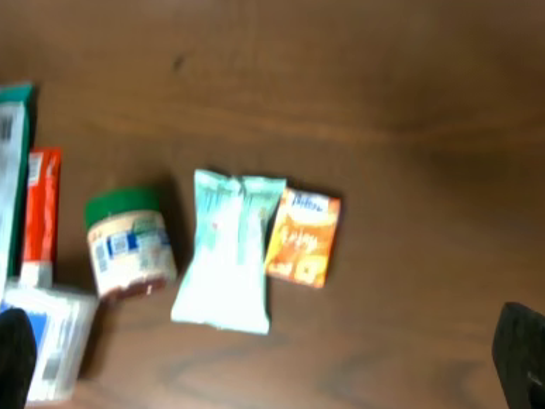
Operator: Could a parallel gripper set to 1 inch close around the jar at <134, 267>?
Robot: no
